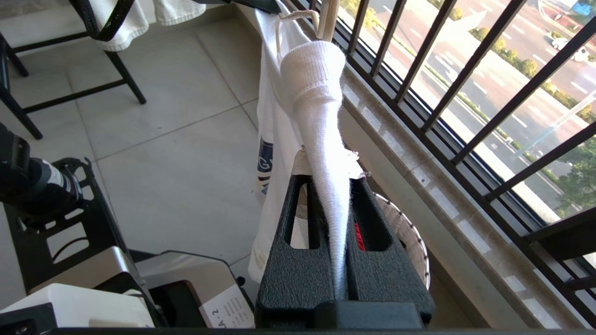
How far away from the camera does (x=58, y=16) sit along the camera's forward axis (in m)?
1.223

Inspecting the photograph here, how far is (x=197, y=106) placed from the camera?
1.308 m

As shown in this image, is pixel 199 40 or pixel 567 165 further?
pixel 199 40

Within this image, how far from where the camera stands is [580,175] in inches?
25.72

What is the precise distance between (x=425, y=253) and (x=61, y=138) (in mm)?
1353

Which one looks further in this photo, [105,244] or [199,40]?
[199,40]

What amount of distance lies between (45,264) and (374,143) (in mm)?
869

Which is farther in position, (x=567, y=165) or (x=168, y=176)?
(x=168, y=176)

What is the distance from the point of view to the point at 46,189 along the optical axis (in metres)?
0.509

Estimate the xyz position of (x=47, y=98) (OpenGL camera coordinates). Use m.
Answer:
(-1.061, 0.293, -1.253)

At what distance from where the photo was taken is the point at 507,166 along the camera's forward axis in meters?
0.781

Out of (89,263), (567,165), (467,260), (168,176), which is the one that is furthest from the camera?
(168,176)

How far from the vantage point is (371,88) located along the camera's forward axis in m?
1.061

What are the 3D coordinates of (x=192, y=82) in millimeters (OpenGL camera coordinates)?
(-494, 393, -1376)

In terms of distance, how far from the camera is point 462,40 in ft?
2.445

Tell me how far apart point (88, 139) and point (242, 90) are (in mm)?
649

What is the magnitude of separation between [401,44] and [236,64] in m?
0.827

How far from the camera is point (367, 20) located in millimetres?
993

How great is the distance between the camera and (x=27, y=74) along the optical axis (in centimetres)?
130.9

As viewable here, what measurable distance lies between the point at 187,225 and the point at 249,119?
0.514 m

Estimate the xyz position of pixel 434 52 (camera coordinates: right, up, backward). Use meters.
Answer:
(0.370, 0.320, -0.829)

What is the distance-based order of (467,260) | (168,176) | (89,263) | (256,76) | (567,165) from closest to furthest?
(89,263) → (567,165) → (467,260) → (168,176) → (256,76)

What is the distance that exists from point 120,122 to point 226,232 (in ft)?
2.165
